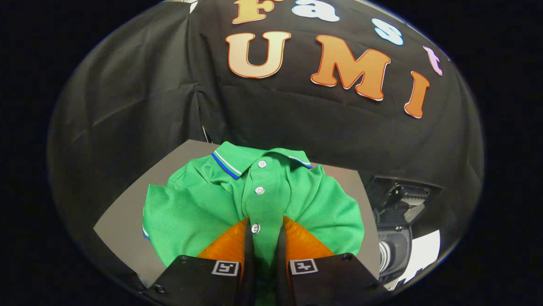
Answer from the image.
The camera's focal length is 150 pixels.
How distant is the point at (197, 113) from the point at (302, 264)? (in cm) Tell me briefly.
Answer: I'd say 102.5 centimetres.
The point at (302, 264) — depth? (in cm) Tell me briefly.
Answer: 5.9 centimetres, roughly.
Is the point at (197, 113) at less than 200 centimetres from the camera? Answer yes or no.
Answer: yes
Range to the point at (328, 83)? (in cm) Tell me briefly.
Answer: 64.6 centimetres from the camera.
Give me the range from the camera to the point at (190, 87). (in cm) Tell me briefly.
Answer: The camera is 75.2 centimetres from the point at (190, 87).
